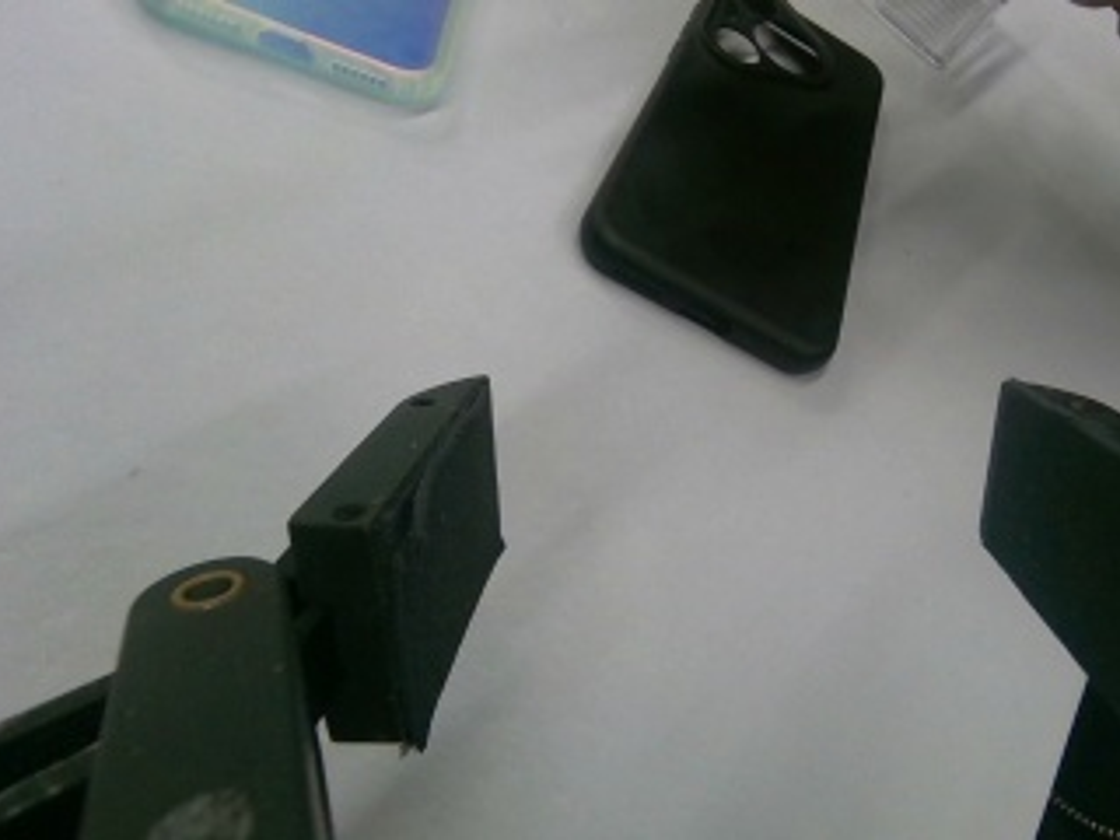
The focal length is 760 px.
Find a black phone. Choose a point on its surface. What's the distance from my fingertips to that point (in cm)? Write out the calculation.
Where the fingertips would meet: pixel (734, 463), depth ≈ 11.2 cm
Black phone: pixel (736, 173), depth ≈ 22.8 cm
Ahead = object depth - fingertip depth = 22.8 - 11.2 = 11.6 cm
Right of the fingertips ≈ 1.2 cm
Down from the fingertips ≈ -8.0 cm
Straight-line distance = √(ahead² + right² + down²) = √(11.6² + 1.2² + (-8.0)²) = 14.1 cm
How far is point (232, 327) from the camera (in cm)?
15.3
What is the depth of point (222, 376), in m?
0.147
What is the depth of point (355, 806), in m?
0.124
